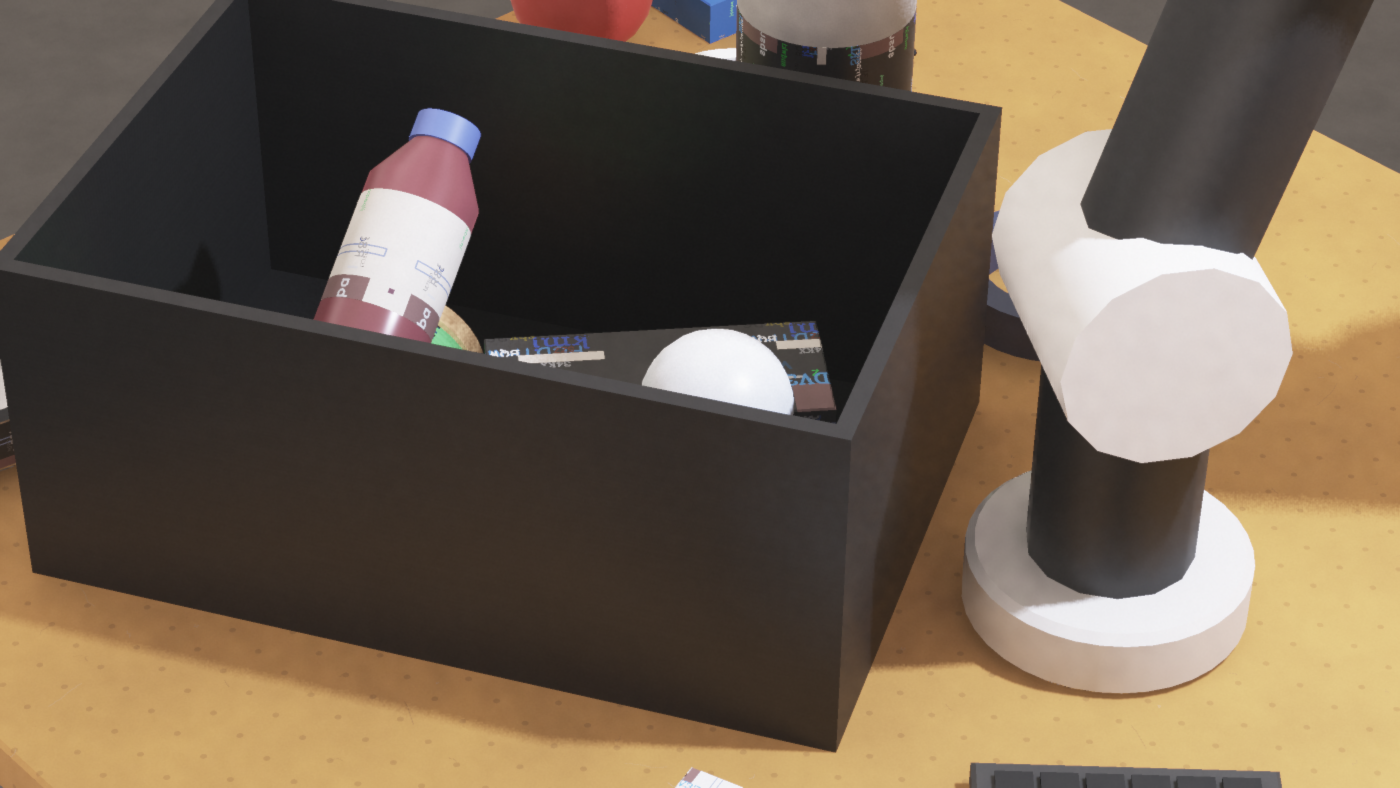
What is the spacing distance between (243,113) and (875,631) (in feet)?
1.378

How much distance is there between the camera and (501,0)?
3.660 meters

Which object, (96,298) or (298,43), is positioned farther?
(298,43)

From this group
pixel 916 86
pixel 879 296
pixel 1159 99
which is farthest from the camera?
pixel 916 86

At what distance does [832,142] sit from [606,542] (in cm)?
25.8

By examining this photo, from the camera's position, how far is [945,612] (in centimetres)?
146.0

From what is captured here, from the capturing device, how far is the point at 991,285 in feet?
5.319

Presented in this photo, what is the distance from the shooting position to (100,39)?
358.4 centimetres

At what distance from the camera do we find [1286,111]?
127.4cm

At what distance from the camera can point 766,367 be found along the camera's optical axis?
137.3 cm

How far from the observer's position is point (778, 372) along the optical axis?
1.379 metres

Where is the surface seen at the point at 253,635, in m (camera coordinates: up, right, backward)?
(-0.108, -0.199, -1.443)

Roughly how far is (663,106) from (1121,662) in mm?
345

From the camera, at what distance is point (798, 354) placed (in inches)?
57.56

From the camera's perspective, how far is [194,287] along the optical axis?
157.1 centimetres

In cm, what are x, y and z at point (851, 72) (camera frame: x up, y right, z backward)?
(15.5, 7.3, -156.0)

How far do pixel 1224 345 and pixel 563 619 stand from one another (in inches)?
11.99

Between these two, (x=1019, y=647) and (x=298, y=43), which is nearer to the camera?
(x=1019, y=647)

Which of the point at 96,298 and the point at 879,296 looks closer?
the point at 96,298

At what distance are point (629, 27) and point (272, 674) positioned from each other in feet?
1.739

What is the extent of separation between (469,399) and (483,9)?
235.7cm

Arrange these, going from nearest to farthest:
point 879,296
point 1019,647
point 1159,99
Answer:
point 1159,99 < point 1019,647 < point 879,296

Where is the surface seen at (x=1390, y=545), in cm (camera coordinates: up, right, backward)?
(-7.0, 32.0, -150.0)
